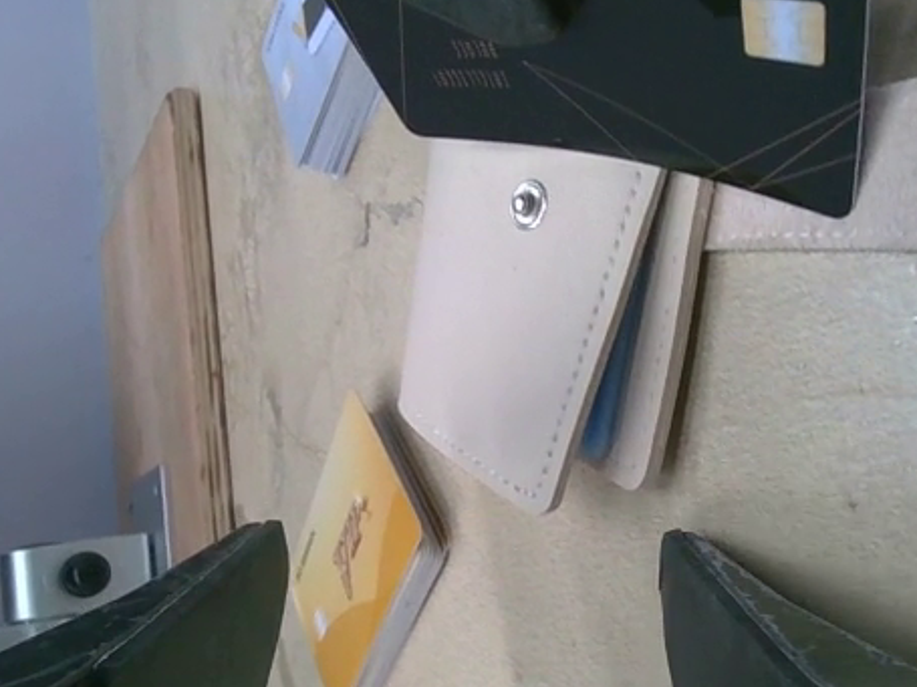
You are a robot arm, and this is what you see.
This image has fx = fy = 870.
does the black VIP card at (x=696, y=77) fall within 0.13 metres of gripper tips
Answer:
yes
